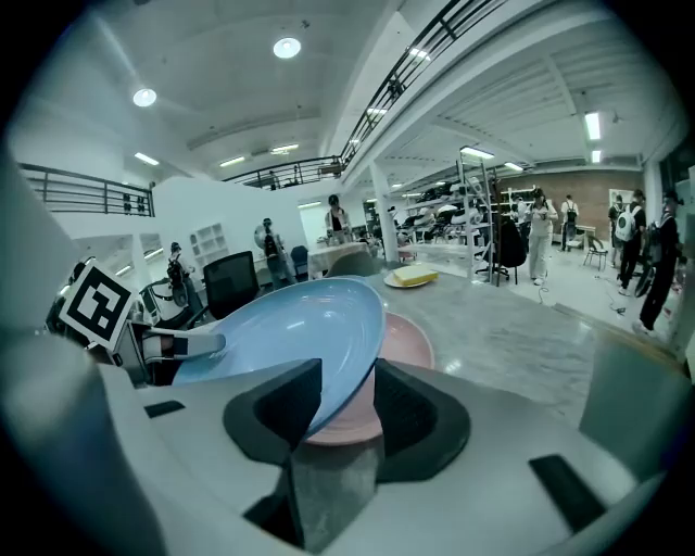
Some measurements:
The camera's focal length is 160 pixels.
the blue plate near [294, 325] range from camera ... 175 mm
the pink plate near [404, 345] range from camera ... 233 mm
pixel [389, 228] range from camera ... 3477 mm
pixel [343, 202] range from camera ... 5850 mm
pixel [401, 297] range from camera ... 416 mm
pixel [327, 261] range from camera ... 1838 mm
